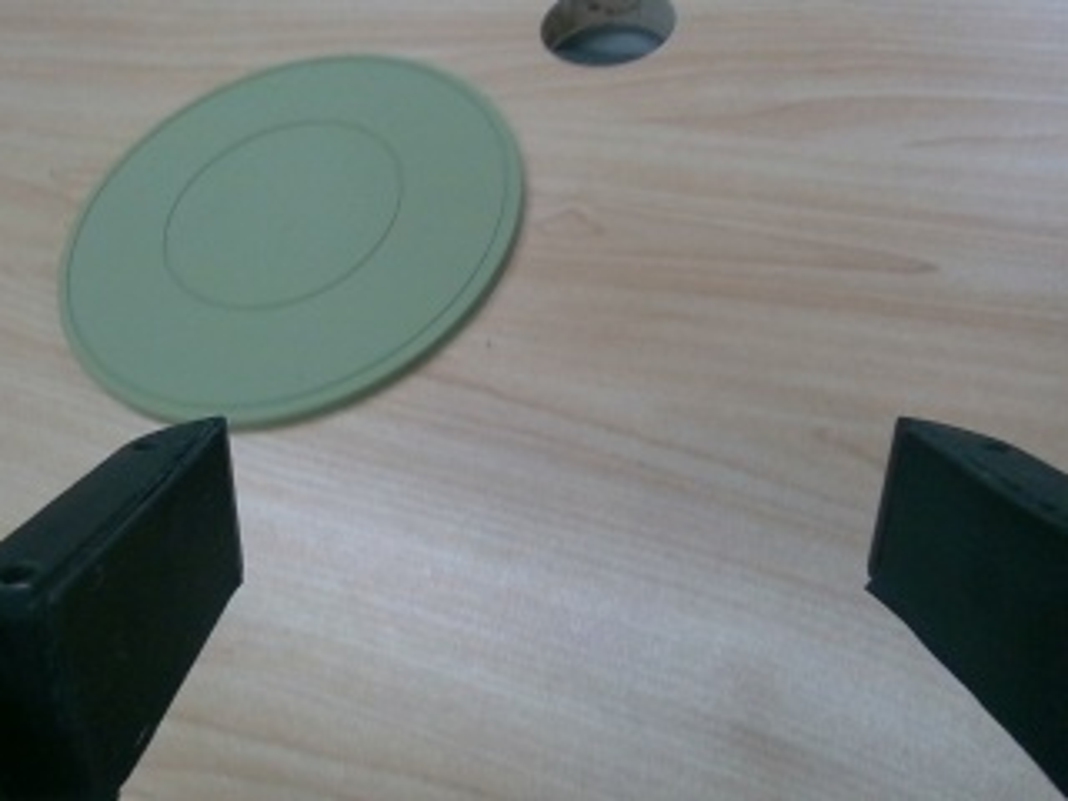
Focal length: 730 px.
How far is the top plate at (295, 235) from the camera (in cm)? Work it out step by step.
Physical size ~ 15.7 cm
Opposite edges: (81, 357), (502, 124)
Size in pixels = sqrt((502 - 81)**2 + (357 - 124)**2) = 481 px
Depth = focal length * physical size / size in pixels = 730 * 15.7 / 481 = 23.8 cm
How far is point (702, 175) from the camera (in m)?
0.226
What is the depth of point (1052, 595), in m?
0.069
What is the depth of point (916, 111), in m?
0.225
